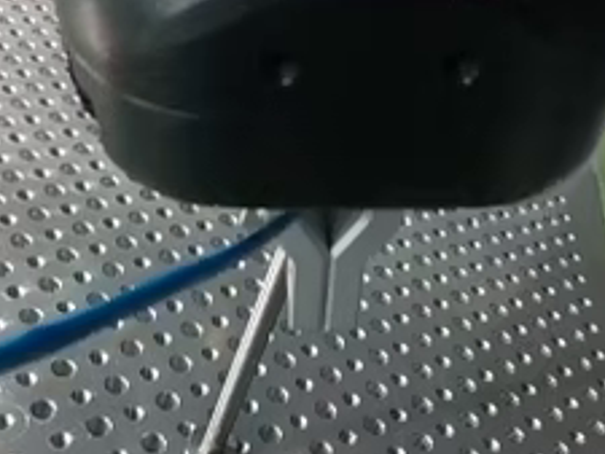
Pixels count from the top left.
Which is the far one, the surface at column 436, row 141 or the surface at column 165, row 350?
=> The surface at column 165, row 350.
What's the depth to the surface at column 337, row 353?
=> 34.6 cm.
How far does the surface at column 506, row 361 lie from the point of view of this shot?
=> 37.7 cm.
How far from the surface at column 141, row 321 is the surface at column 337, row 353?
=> 8.4 cm.
